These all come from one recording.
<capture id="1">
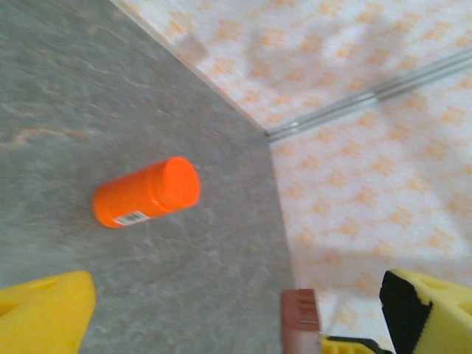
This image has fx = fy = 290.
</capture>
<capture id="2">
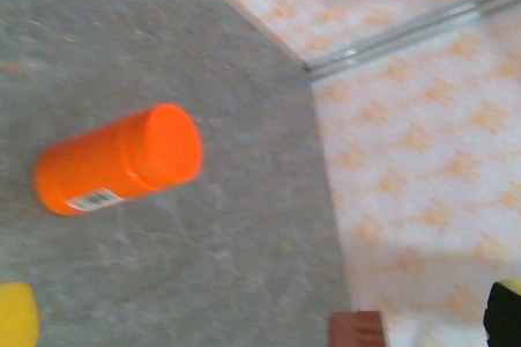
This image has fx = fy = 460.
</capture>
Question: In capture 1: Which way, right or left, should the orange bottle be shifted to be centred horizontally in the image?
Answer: Right

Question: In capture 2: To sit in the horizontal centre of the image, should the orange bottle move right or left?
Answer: Right

